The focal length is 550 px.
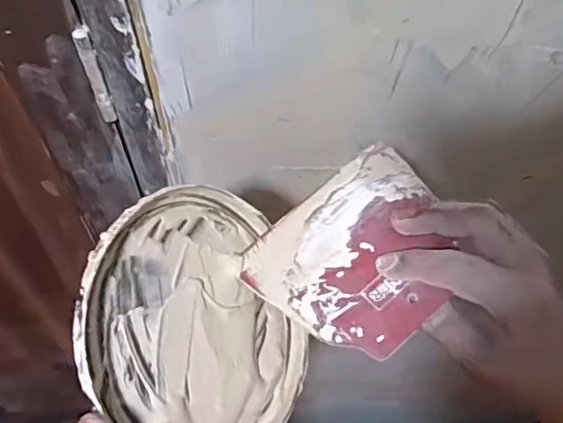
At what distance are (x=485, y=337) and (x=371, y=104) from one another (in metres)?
0.202

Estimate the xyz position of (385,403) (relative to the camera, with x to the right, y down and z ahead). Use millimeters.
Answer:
(269, 497, 1411)

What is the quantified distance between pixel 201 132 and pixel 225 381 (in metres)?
0.227

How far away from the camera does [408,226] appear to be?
30.7cm

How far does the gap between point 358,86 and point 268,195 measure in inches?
6.08

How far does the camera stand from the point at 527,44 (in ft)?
1.262

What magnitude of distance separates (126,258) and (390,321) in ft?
0.469

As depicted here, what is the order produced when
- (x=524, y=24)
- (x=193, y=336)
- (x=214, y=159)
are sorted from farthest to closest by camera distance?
1. (x=214, y=159)
2. (x=524, y=24)
3. (x=193, y=336)

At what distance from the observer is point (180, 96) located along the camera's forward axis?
432 mm

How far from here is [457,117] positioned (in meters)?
0.436

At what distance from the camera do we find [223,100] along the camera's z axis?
436 mm

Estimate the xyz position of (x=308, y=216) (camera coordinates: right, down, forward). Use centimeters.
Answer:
(1.7, 0.3, 33.6)

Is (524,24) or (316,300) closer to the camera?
(316,300)

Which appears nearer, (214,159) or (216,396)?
(216,396)

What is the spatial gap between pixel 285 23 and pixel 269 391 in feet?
0.795

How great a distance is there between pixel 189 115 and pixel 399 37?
0.175 m

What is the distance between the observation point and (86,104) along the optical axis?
450 mm

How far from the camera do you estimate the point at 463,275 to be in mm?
284

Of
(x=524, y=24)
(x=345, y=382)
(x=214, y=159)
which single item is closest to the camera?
(x=524, y=24)

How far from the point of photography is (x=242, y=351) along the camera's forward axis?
0.321 m

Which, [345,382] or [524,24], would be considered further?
[345,382]

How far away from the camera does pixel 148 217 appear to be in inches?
11.75

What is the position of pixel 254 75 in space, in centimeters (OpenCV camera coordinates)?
(-2.0, -10.3, 41.5)
